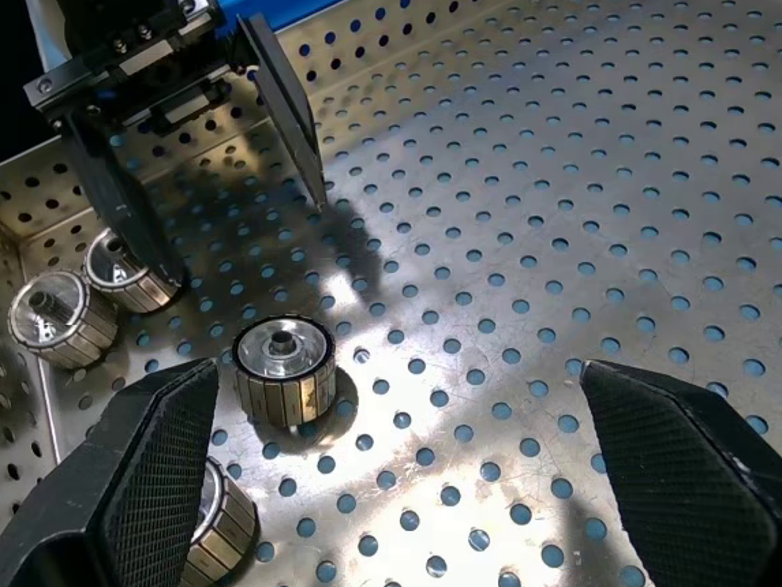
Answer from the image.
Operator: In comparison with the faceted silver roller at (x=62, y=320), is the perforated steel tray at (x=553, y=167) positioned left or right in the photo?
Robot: Right
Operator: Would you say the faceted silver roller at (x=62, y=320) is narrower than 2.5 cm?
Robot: No
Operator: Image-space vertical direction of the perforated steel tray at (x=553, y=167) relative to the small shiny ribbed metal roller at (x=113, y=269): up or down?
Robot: Up
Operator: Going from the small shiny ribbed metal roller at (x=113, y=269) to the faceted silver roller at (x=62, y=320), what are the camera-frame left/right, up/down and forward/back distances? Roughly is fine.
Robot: Left by 2 cm, down by 2 cm, back by 0 cm
